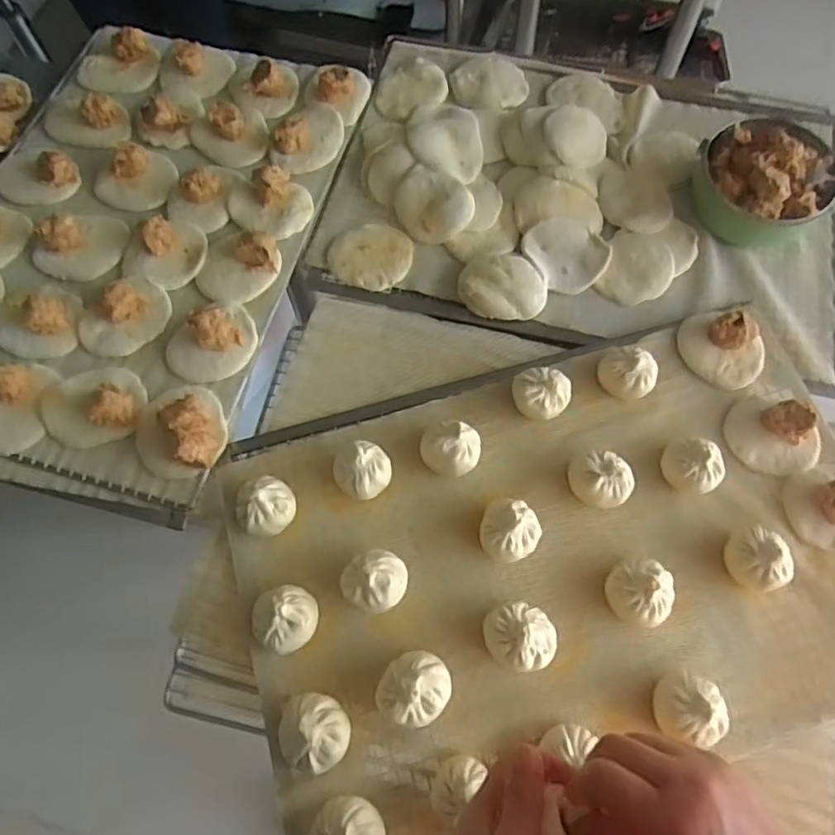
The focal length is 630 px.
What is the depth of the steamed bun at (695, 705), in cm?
50.4
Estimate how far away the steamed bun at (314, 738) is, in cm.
50.7
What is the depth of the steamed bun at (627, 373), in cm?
62.8
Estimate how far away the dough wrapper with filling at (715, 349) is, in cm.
64.6
